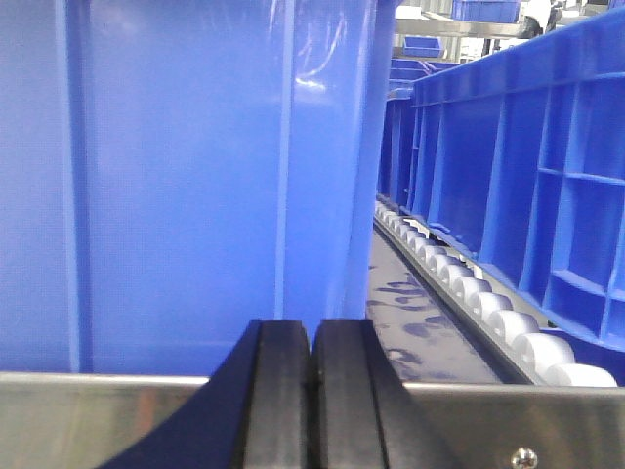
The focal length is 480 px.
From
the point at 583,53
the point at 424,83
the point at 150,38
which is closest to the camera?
the point at 150,38

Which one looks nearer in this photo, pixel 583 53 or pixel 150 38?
pixel 150 38

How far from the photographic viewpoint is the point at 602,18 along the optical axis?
0.24m

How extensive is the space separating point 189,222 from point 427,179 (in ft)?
1.31

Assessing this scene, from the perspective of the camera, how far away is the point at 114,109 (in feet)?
0.56

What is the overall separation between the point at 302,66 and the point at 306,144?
28mm

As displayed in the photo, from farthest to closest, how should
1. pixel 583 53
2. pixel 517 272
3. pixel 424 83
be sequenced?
pixel 424 83 → pixel 517 272 → pixel 583 53

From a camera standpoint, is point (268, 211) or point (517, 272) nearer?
point (268, 211)

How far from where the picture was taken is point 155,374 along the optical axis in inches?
7.80

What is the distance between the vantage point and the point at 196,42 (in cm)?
17.0

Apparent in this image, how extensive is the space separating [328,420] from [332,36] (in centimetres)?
14.1

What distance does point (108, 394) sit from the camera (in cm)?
18.6

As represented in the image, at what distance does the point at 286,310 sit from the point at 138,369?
6.7 cm

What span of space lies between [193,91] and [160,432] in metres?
0.13

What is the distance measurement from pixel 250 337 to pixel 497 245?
0.999 feet

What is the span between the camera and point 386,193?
0.71m

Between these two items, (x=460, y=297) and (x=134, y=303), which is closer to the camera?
(x=134, y=303)

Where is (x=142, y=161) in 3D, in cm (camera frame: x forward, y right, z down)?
(17.8, -5.8, -1.9)

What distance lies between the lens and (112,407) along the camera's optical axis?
189 millimetres

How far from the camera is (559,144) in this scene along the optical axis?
0.930 ft

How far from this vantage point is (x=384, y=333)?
323 millimetres

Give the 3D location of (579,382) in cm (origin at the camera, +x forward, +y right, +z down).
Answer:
(24.0, 13.8, 8.4)

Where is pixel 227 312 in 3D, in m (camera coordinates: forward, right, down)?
(0.197, -0.030, 0.041)
